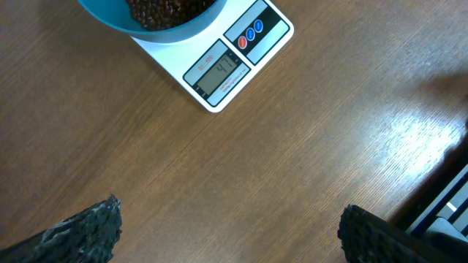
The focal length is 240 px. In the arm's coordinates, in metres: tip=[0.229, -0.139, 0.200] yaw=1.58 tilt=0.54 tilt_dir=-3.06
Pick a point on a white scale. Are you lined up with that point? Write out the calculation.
White scale: pixel (215, 61)
Where the gripper would land: (241, 172)
Offset right in the image ~ -0.032 m
Offset up in the image ~ 0.137 m
Image right, in the arm's axes = (cos(yaw), sin(yaw)) = (cos(1.58), sin(1.58)) = (-0.009, 1.000)
Image up, in the arm's axes = (-sin(yaw), cos(yaw)) = (-1.000, -0.009)
Move = offset right * image right + offset up * image up = -0.032 * (-0.009, 1.000) + 0.137 * (-1.000, -0.009) = (-0.137, -0.033) m
Target = tip + move = (0.229, -0.139) + (-0.137, -0.033) = (0.092, -0.172) m
Distance to move = sqrt((-0.137)**2 + (-0.033)**2) = 0.141 m
Lined up (within 0.02 m)? 0.141 >= 0.02, so no
